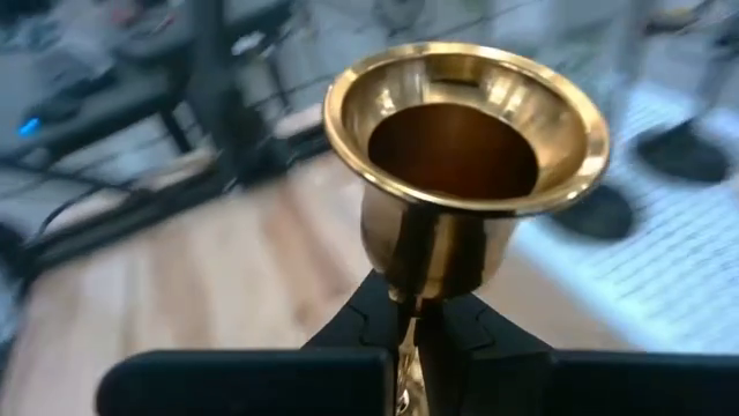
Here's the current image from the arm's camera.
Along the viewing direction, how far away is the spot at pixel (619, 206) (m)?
0.263 meters
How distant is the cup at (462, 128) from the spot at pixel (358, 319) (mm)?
47 millimeters
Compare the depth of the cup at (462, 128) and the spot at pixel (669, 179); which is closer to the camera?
the cup at (462, 128)
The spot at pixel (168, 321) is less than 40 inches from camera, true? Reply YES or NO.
YES
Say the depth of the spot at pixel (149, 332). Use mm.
449 millimeters
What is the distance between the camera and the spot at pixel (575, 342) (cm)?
35.4 centimeters
